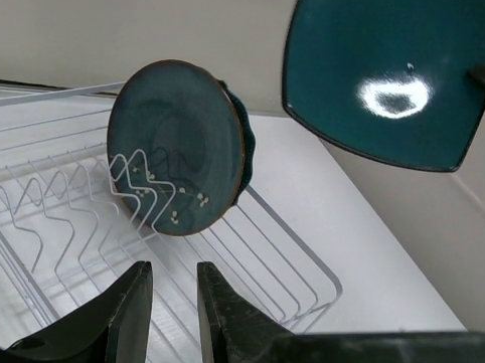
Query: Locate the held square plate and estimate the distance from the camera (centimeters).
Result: [391, 68], 31.2 centimeters
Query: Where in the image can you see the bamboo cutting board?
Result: No bamboo cutting board in this image
